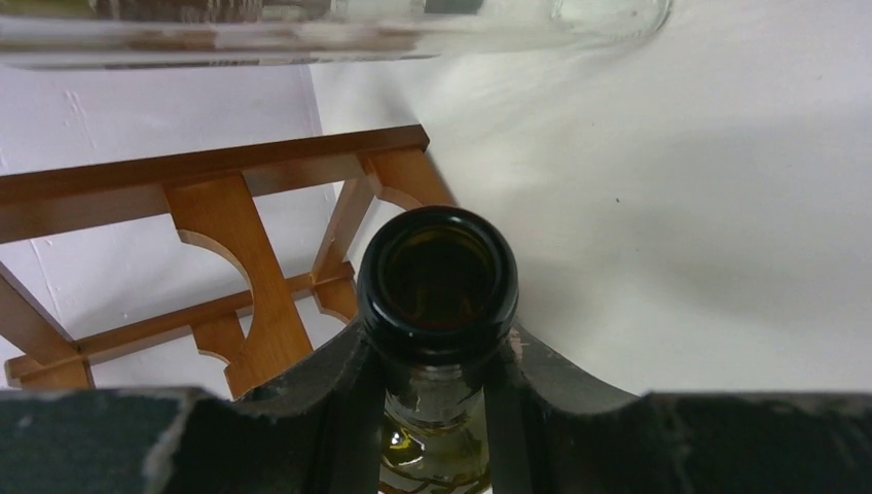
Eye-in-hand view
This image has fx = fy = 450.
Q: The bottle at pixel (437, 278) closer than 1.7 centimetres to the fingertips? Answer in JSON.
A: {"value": false}
